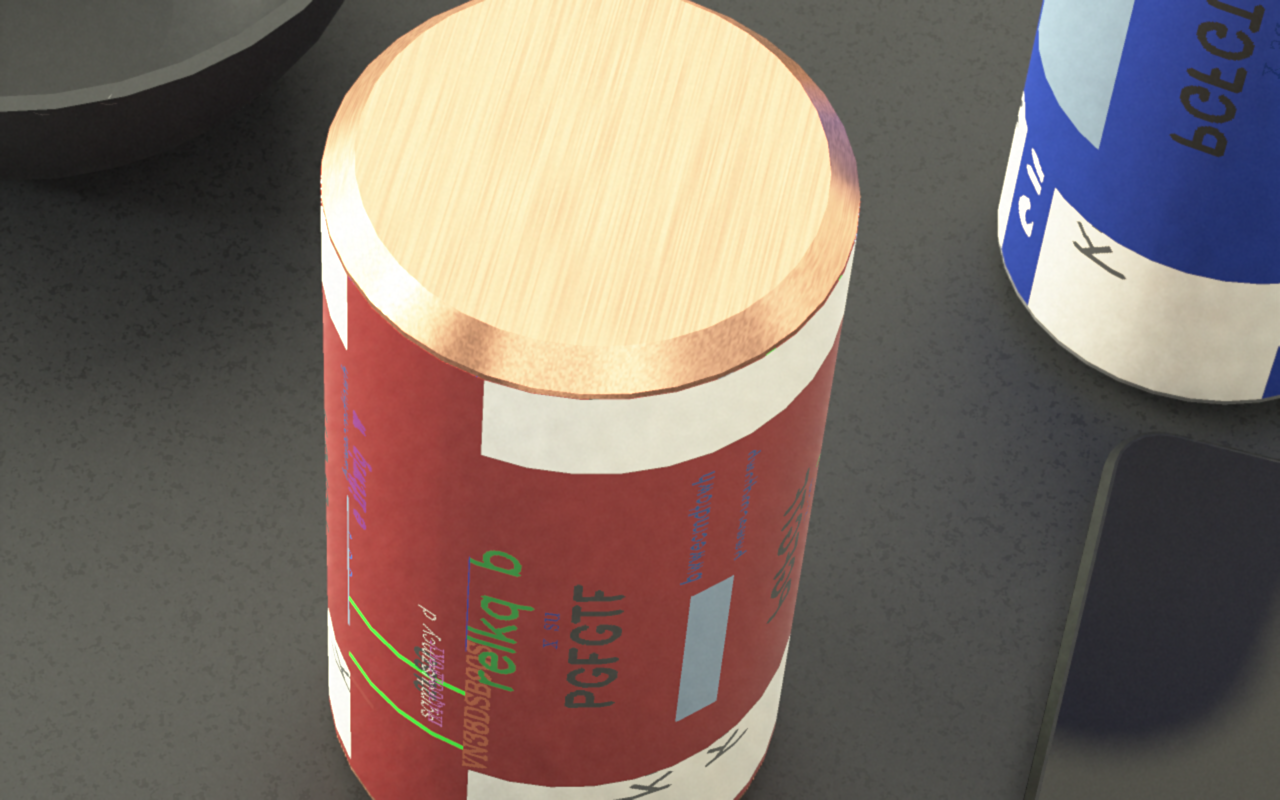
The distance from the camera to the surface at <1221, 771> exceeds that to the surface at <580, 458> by 3.7 inches.
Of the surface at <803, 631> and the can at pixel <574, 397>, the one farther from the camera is the surface at <803, 631>.
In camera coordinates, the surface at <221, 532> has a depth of 21.8 inches.
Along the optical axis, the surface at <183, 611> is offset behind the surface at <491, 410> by 4.5 inches.
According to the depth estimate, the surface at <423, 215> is 17.1 inches from the camera.
